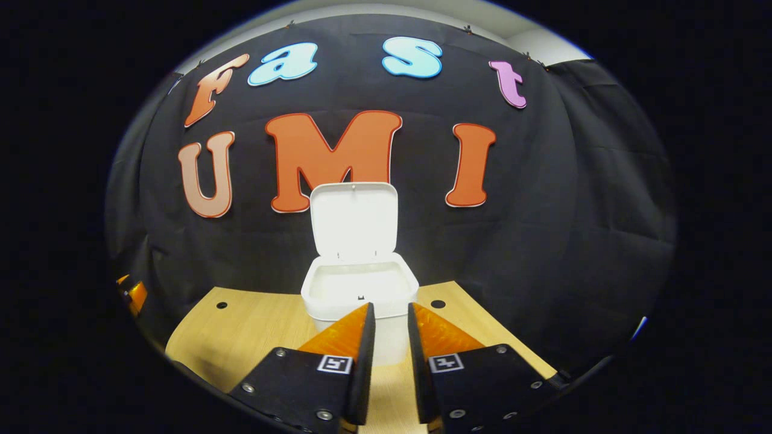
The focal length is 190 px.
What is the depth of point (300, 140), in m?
0.396
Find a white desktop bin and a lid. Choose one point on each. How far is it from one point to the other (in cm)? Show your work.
White desktop bin: at (360, 275), depth: about 43.7 cm
Lid: at (352, 205), depth: about 40.1 cm
Gap across the image: about 17.9 cm
Depth gap = 43.7 - 40.1 = 3.6 cm
Straight-line distance = sqrt(gap across the image^2 + depth gap^2) = sqrt(17.9^2 + 3.6^2) = 18.3 cm
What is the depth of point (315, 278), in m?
0.344
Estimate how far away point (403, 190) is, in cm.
51.7
